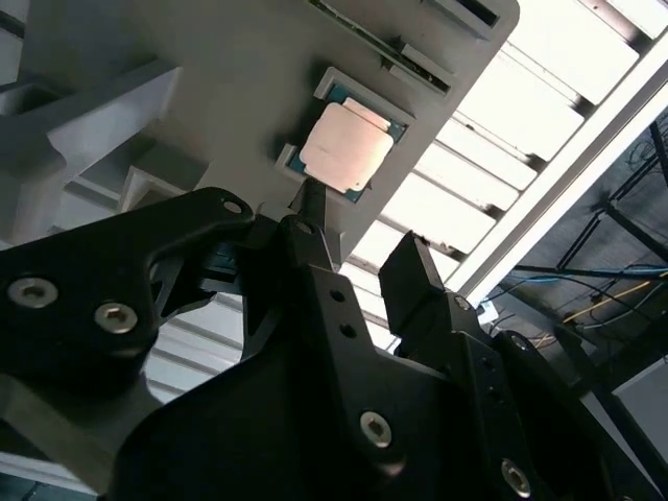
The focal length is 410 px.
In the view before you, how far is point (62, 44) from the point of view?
21.4 cm

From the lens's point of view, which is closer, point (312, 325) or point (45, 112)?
point (312, 325)

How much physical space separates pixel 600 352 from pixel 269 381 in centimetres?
171.9

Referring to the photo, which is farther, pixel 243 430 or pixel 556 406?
pixel 556 406

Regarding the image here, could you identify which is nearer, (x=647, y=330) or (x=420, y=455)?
(x=420, y=455)

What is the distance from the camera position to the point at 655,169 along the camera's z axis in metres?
1.13

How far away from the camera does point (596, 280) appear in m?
1.31

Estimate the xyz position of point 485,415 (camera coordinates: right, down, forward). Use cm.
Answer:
(2.8, 3.1, 7.6)

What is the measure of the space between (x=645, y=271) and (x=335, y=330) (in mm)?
1449

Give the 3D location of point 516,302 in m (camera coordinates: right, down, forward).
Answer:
(0.580, 0.170, 1.300)

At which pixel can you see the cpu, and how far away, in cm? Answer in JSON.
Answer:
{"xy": [347, 145], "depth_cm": 22.9}

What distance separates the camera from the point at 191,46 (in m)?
0.21

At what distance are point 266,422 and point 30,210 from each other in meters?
0.10

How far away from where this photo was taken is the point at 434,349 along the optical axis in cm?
10.8

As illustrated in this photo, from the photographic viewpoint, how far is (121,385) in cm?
6.4

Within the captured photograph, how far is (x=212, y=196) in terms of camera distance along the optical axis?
0.356ft

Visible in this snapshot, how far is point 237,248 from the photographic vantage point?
108 mm

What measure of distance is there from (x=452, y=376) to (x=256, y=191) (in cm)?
19.4
